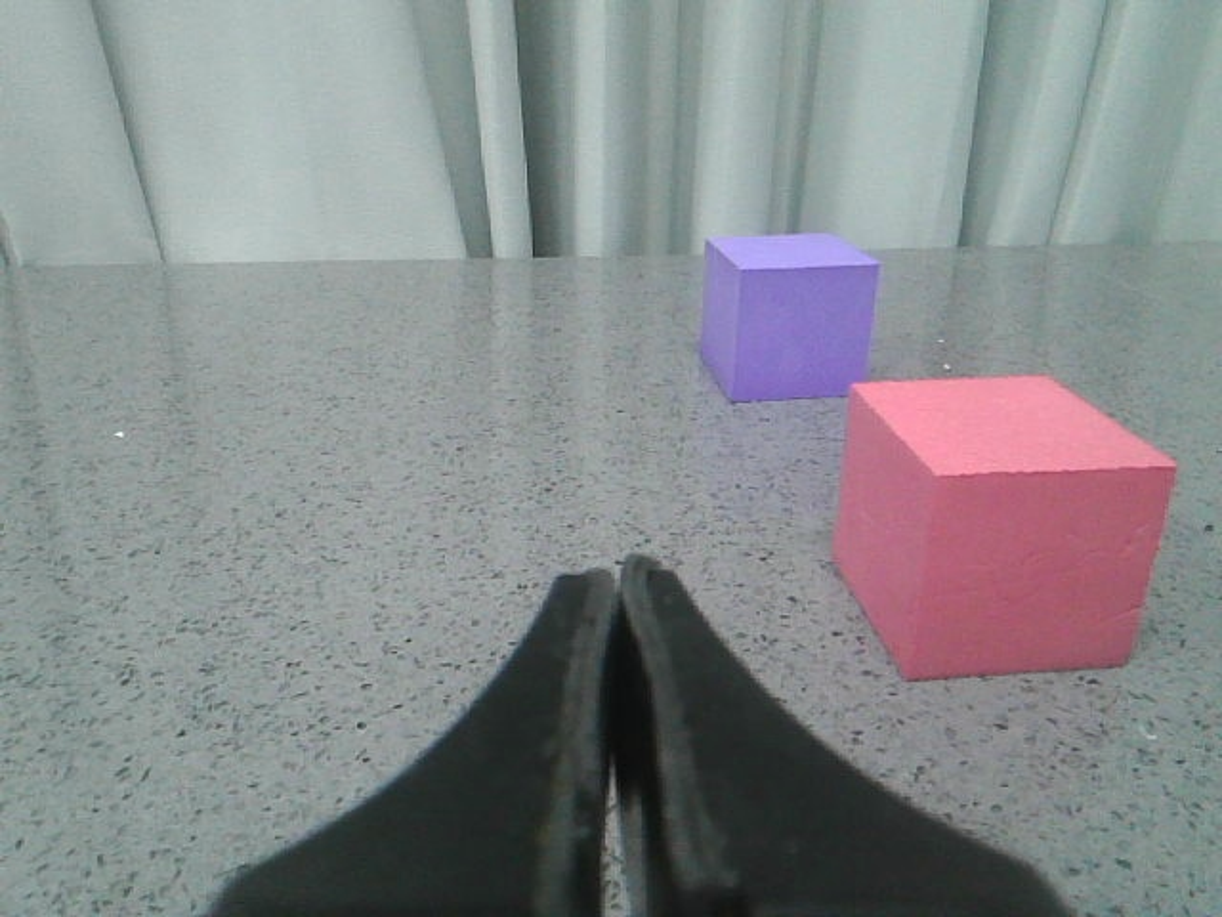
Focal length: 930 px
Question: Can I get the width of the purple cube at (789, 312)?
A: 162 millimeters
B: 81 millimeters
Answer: B: 81 millimeters

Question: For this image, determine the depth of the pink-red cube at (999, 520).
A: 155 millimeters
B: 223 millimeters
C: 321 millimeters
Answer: B: 223 millimeters

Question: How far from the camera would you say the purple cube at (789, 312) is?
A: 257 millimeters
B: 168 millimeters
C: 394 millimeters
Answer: C: 394 millimeters

